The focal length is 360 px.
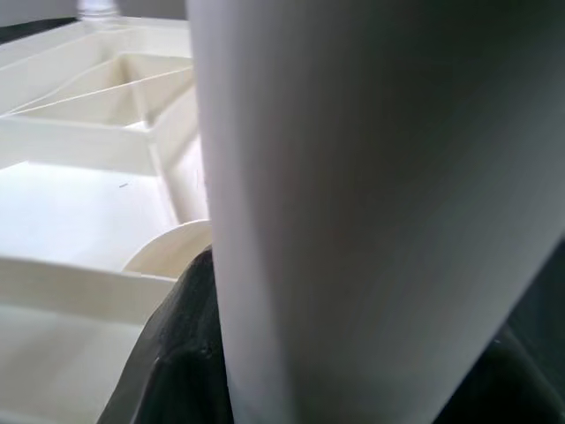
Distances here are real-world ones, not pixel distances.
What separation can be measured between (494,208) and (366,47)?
0.094 feet

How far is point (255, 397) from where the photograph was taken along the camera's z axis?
5.8 cm

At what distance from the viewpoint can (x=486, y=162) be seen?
1.85 inches

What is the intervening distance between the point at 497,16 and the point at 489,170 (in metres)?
0.018

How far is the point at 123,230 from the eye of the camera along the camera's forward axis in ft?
0.712

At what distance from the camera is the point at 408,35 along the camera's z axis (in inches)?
1.60

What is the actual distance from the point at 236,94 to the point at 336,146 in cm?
1.6

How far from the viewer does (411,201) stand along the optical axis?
0.049 m

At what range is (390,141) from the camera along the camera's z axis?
46 mm

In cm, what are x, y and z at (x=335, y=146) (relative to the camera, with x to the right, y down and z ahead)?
(0.7, -0.8, 4.7)

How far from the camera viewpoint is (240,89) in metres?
0.049

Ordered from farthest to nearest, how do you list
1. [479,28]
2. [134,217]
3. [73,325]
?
[134,217] → [73,325] → [479,28]

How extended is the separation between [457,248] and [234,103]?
0.039 metres

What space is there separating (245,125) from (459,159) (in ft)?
0.095

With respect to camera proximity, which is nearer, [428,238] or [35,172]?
[428,238]

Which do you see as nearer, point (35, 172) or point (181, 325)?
point (181, 325)

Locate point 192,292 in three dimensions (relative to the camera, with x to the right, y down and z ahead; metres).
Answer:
(-0.017, 0.016, 0.066)

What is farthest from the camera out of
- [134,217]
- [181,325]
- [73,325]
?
[134,217]

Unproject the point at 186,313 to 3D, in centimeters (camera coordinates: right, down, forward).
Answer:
(-1.7, 1.9, 6.2)

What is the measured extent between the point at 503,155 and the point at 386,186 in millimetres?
16

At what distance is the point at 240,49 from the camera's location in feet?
0.153

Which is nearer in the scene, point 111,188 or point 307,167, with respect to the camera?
point 307,167

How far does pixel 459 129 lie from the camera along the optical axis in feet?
0.148
